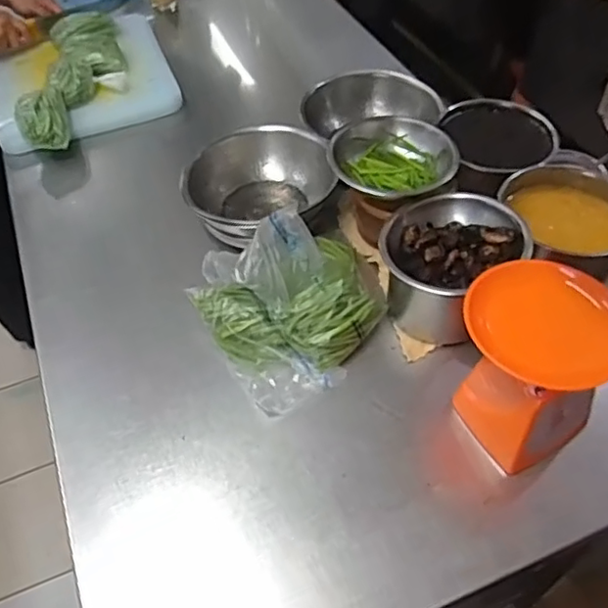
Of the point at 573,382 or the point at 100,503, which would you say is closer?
the point at 573,382

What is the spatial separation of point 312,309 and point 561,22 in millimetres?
1410

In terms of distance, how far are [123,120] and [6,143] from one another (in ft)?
0.701

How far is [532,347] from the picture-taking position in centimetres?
57.8

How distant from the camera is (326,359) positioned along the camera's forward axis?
761 mm

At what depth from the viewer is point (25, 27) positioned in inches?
47.37

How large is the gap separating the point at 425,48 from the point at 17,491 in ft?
6.909

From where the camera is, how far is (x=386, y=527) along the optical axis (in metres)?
0.652

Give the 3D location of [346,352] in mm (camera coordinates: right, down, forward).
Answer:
(53, 62, 767)

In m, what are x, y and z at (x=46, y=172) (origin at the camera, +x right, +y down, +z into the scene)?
(-0.441, -0.224, 1.024)

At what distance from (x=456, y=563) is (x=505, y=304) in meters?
0.274

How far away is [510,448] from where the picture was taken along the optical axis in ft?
2.191

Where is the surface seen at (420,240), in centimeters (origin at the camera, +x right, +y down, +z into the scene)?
(14.6, -8.0, 77.0)

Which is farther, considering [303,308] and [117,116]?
[117,116]

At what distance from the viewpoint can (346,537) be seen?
0.650m

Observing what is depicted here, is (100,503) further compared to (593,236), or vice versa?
(593,236)

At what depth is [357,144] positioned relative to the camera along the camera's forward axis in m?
0.870

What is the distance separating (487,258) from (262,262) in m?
0.271

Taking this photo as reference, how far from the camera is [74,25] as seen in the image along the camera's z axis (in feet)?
3.985

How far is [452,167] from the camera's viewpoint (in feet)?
2.708

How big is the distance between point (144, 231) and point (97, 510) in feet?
1.402

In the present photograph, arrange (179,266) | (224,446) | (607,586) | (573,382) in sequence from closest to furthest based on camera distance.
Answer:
1. (573,382)
2. (224,446)
3. (179,266)
4. (607,586)

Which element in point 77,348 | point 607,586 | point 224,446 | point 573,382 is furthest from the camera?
point 607,586
